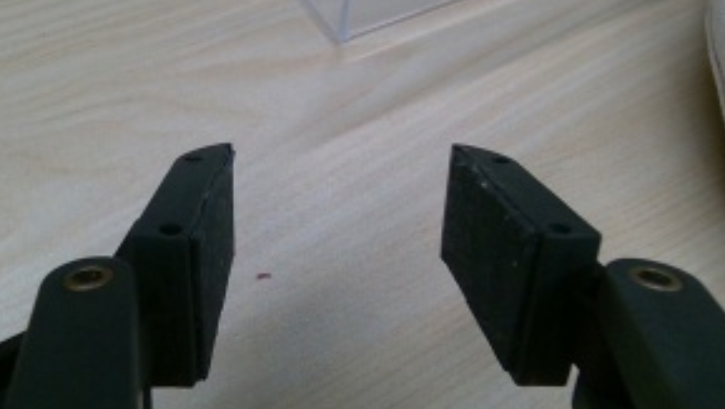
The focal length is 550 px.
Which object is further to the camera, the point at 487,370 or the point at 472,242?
the point at 487,370

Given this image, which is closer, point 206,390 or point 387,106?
point 206,390

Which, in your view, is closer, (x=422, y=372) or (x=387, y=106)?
(x=422, y=372)

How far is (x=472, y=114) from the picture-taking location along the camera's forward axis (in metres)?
0.171

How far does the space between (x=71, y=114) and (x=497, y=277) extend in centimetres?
12.7

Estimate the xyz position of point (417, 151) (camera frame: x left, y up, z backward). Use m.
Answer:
(-0.016, 0.015, -0.161)

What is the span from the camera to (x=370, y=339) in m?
0.131

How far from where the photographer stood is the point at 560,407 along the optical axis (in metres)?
0.130

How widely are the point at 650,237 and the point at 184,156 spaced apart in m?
0.129

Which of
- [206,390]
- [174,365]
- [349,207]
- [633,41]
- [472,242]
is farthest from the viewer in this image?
[633,41]

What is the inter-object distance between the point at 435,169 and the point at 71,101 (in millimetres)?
108

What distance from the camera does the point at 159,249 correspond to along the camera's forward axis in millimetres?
73

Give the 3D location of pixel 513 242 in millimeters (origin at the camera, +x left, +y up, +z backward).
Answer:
(-22, -6, -84)

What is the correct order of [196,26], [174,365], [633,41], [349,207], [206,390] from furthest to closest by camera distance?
1. [633,41]
2. [196,26]
3. [349,207]
4. [206,390]
5. [174,365]

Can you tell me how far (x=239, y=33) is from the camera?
0.174 m

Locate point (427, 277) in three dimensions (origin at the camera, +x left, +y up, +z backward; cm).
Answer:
(-1.6, -1.8, -14.2)

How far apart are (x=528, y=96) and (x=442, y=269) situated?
7.0 centimetres

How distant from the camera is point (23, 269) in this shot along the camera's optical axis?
125 millimetres

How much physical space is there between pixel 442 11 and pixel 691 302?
14.6cm

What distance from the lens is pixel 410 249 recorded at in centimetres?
14.5

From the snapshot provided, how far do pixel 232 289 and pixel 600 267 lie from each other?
0.274 feet

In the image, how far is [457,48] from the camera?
18.5cm

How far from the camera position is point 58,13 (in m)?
0.167
